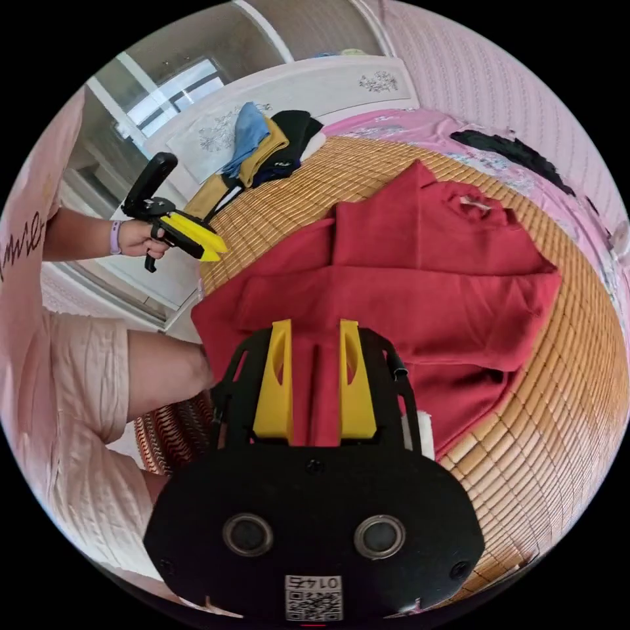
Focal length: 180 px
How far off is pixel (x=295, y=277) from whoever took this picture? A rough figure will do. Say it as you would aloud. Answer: twelve inches
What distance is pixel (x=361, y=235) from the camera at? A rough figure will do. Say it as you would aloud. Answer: thirteen inches
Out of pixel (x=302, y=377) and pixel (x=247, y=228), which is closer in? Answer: pixel (x=302, y=377)
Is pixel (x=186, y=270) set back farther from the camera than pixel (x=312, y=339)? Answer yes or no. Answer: yes
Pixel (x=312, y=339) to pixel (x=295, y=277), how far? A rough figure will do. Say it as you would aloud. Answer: five inches
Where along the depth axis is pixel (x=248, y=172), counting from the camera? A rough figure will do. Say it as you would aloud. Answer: twenty-two inches
